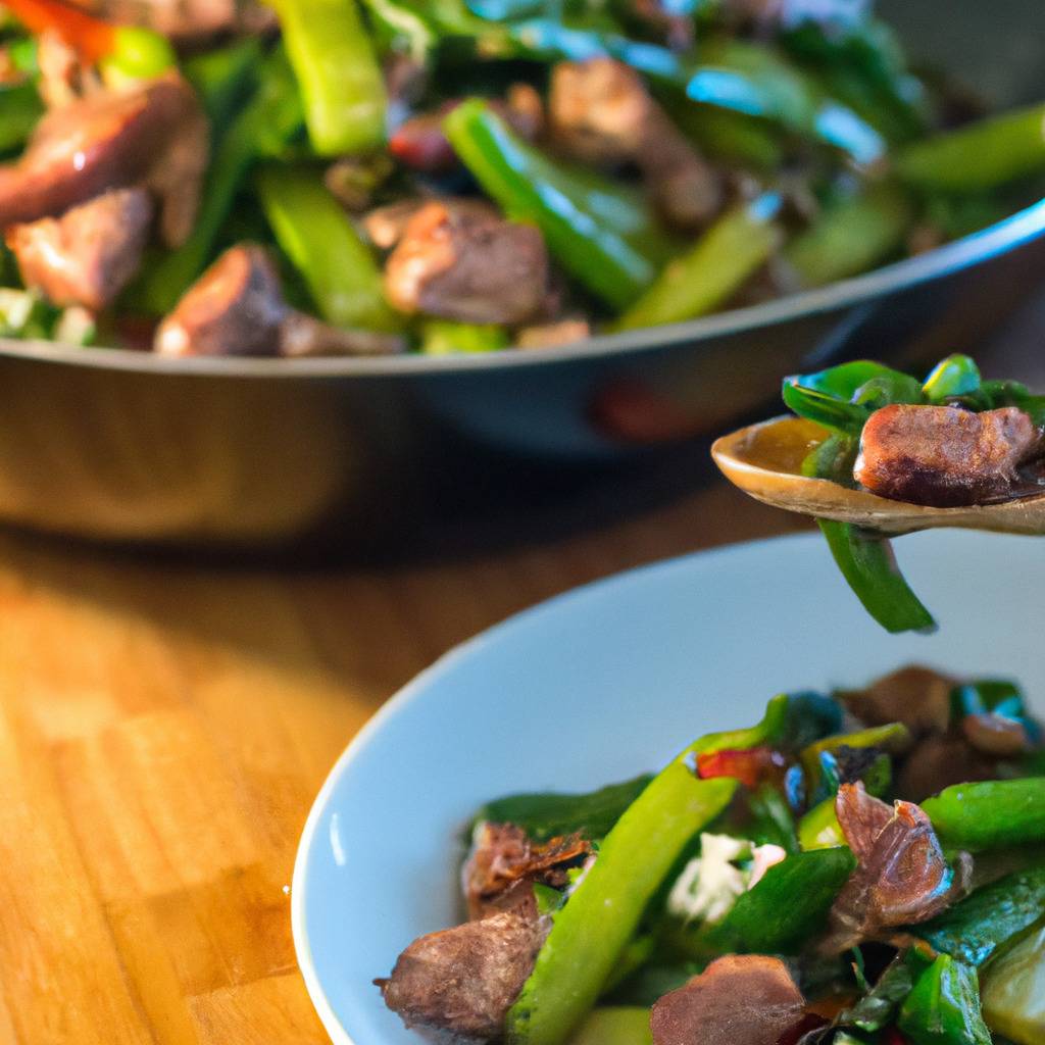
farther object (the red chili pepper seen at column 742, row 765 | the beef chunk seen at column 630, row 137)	The beef chunk
